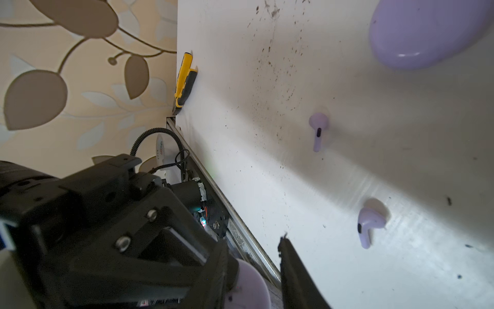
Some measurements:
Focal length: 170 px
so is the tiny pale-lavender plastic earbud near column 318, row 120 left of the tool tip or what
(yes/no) No
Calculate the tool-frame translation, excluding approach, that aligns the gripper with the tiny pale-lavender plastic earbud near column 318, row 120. Right 6 cm, up 4 cm
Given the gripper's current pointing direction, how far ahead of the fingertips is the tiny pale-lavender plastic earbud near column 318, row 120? Around 8 cm
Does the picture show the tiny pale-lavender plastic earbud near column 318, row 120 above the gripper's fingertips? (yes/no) Yes
